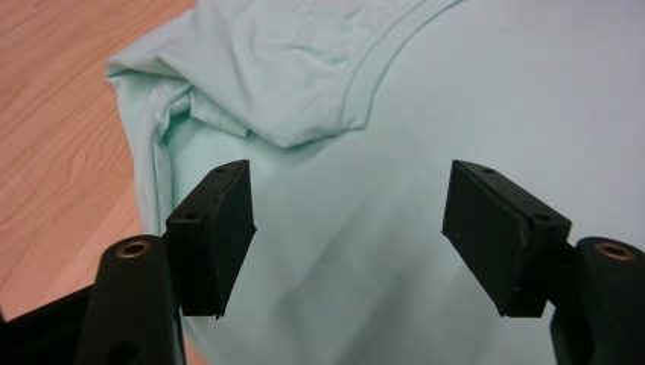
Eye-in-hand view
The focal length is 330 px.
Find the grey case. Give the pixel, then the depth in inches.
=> not in frame
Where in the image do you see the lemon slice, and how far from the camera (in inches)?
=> not visible
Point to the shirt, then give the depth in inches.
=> <426, 114>, 6.2 inches
